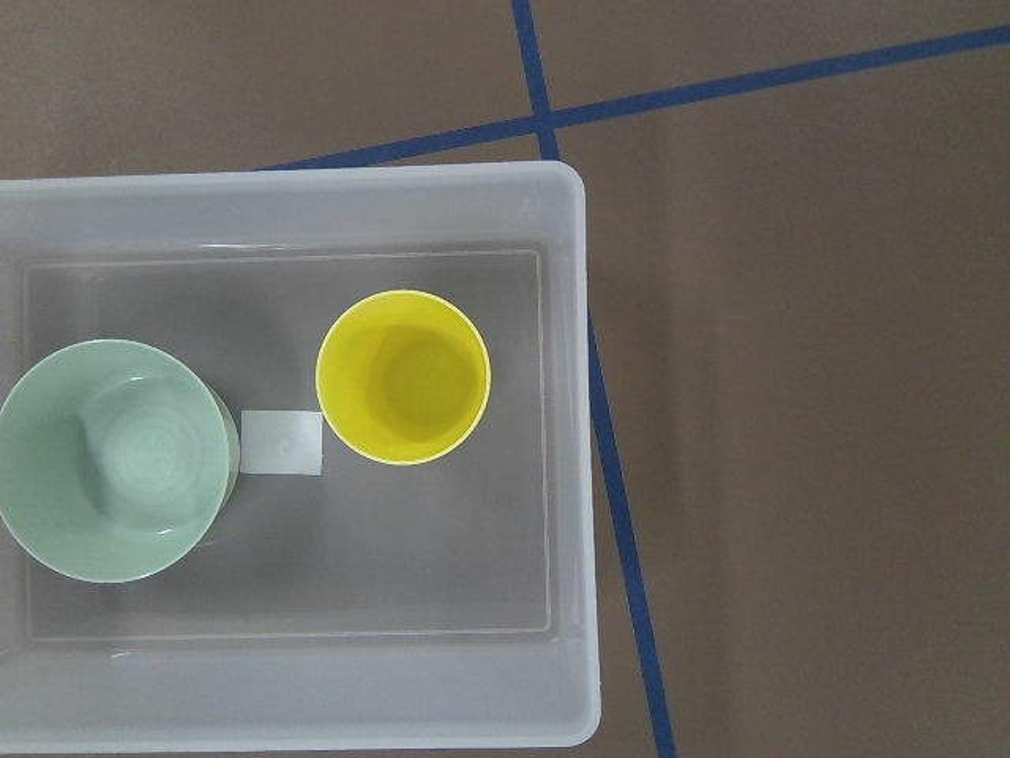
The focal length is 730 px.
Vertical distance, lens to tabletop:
39.9 cm
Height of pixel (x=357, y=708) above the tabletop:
6.4 cm
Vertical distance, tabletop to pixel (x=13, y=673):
2.3 cm
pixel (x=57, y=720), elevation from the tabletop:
7.1 cm
